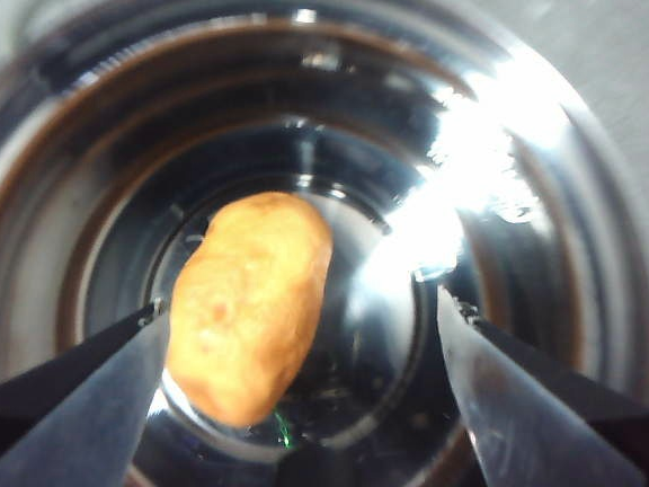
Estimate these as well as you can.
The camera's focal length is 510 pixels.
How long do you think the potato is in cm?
around 8.8 cm

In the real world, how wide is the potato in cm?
around 5.7 cm

